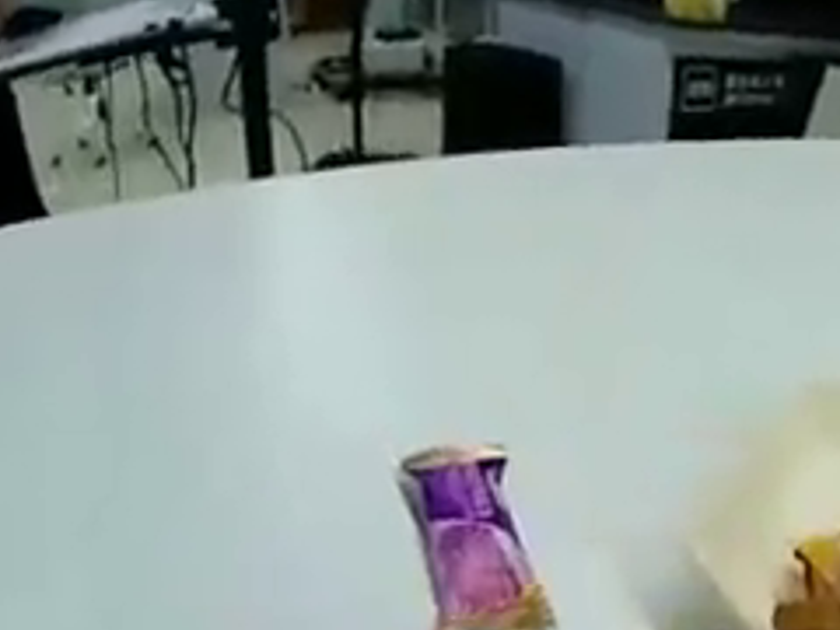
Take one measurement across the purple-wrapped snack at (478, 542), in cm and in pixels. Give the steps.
Real span ≈ 3.0 cm
Edge pixels: (427, 556), (515, 533)
Span in the image = sqrt((515 - 427)^2 + (556 - 533)^2) = 91 px
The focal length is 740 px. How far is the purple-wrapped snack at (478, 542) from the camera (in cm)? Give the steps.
Distance from the camera = focal length * real span / span in the image = 740 * 3.0 / 91 = 24.4 cm
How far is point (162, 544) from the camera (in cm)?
24.2
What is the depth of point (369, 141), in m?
3.359
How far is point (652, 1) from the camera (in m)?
2.421
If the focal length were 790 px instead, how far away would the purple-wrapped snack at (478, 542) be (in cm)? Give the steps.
Distance from the camera = focal length * real span / span in the image = 790 * 3.0 / 91 = 26.0 cm
